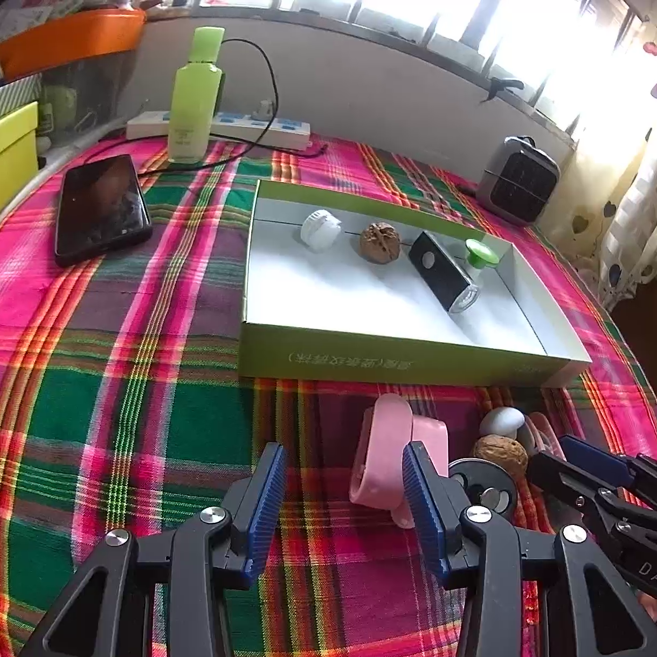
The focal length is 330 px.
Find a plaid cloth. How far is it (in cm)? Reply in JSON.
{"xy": [81, 400], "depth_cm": 11.7}
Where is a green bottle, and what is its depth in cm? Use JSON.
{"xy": [186, 108], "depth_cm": 22.3}
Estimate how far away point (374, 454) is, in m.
0.12
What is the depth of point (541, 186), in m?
0.39
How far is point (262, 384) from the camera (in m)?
0.15
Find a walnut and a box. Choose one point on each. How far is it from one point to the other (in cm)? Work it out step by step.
Walnut: pixel (378, 242), depth ≈ 22.2 cm
Box: pixel (330, 315), depth ≈ 19.1 cm
Offset in the image plane ≈ 6.6 cm
Depth offset = 22.2 − 19.1 = 3.1 cm
Distance = √(offset in the image plane² + depth offset²) = √(6.6² + 3.1²) = 7.3 cm
